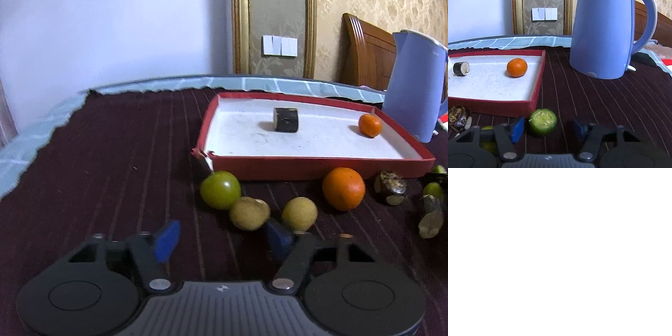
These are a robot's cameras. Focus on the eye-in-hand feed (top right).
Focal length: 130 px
**Find the true width of the cut green fruit at (543,124). Measure in cm.**
That'd be about 3.2 centimeters.

**How far away from the viewer does the dark cut cylinder at (461,68) sit in cm?**
The dark cut cylinder at (461,68) sits about 25.7 centimeters away.

**Which one is more distant from the lens: the red tray at (483,106) or the tall blue kettle at (602,29)?**
The tall blue kettle is more distant.

**What's the range from the camera to the brown shrivelled fruit at (459,117) in cm?**
The depth is 14.3 centimeters.

**How far is the cut green fruit at (543,124) from where the picture was taken in cm?**
Its depth is about 13.7 centimeters.

